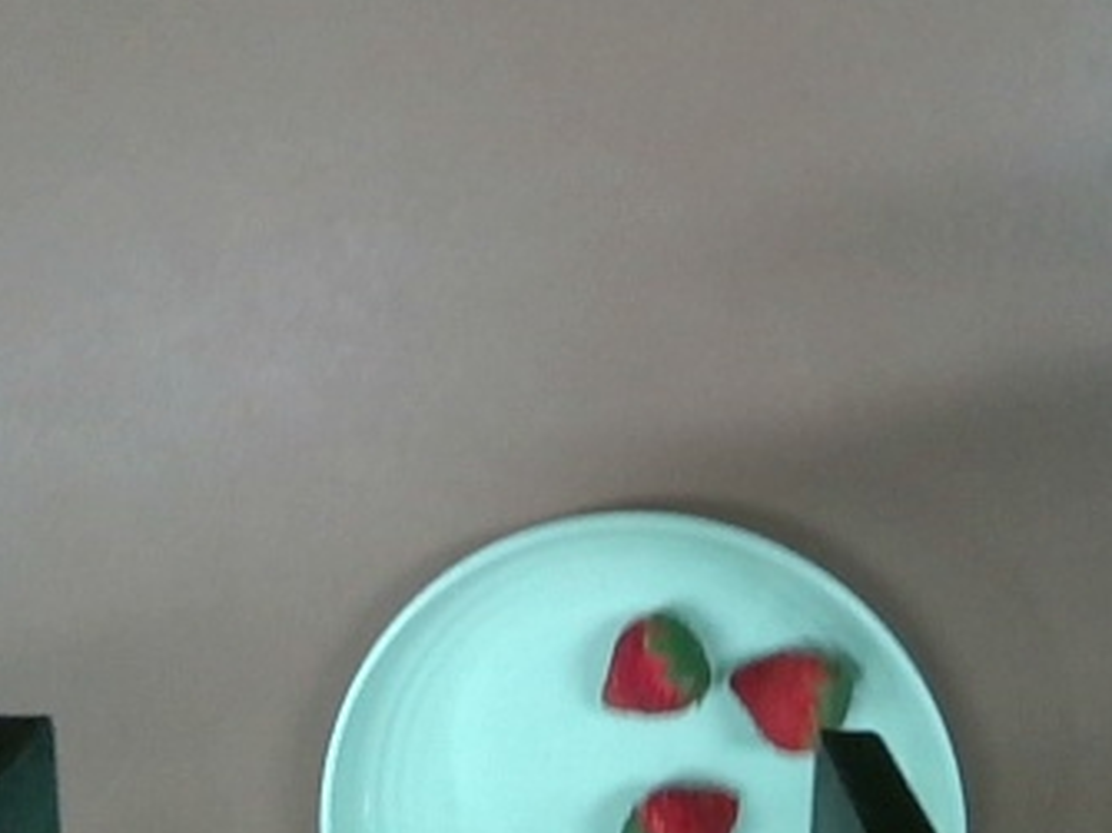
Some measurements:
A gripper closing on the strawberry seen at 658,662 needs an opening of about 3 centimetres.
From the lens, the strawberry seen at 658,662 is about 39 centimetres away.
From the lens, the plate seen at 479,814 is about 42 centimetres away.
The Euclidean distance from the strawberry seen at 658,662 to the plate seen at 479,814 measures 9 centimetres.
